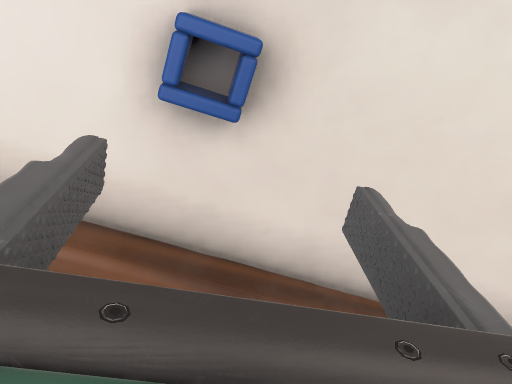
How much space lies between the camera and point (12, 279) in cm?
6.7

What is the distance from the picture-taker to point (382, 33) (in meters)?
0.261

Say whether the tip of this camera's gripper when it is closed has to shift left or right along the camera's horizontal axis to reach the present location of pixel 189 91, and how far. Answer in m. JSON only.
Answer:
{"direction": "left", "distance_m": 0.028}

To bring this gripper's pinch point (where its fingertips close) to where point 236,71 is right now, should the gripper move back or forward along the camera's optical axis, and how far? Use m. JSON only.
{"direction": "forward", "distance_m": 0.055}

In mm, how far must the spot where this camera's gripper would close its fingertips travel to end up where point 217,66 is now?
111

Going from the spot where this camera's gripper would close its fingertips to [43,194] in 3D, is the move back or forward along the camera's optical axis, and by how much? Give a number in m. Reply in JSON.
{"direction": "back", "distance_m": 0.068}

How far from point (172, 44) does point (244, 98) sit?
50 millimetres

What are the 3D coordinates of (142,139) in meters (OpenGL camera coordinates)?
(-0.076, 0.035, -0.278)

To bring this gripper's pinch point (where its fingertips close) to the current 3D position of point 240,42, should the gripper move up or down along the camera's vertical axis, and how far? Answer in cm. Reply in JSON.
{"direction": "up", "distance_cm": 8.1}

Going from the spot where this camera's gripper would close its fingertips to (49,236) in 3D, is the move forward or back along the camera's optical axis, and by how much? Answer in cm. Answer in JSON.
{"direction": "back", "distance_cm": 6.5}

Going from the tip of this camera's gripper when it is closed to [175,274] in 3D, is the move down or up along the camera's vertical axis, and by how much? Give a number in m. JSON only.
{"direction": "down", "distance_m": 0.057}

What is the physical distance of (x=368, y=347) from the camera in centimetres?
7.1

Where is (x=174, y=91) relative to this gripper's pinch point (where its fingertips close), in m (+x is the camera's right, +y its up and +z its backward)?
(-0.036, 0.056, -0.053)

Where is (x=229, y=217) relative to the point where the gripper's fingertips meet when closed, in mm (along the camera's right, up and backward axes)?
(-9, -21, -120)

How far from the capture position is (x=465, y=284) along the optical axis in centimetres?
12.3

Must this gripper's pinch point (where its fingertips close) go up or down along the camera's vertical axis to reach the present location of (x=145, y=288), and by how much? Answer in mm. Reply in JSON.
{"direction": "down", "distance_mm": 19}

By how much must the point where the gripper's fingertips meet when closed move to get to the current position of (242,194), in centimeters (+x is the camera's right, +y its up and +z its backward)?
(0.1, -0.4, -11.4)

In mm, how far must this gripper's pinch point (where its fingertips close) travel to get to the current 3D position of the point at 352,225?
56

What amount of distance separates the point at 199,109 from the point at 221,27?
0.154 ft

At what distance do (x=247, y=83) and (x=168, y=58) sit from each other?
4.6cm
